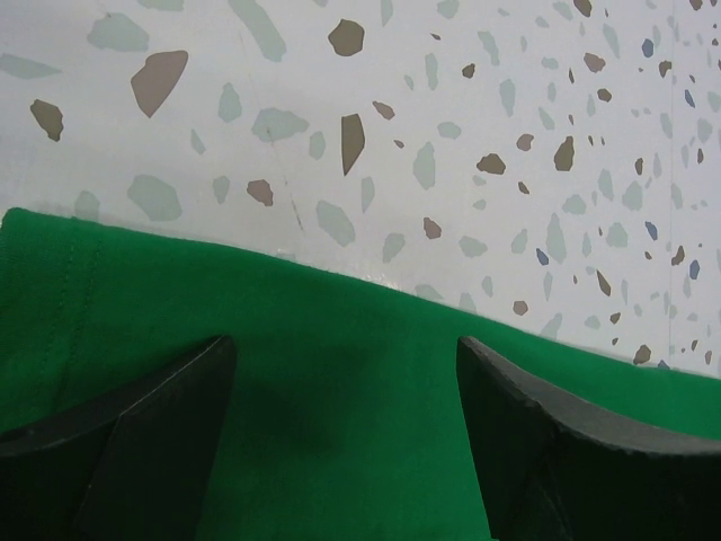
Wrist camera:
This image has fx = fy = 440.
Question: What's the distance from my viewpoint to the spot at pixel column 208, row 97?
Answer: 15.6 cm

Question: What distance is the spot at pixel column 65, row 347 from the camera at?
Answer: 12.7 cm

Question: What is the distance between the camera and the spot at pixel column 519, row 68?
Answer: 23.5 cm

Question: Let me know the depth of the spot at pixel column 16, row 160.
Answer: 12.8 cm

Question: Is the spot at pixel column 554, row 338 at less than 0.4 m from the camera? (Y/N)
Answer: Y

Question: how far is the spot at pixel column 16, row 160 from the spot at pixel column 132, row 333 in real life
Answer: 6.1 cm

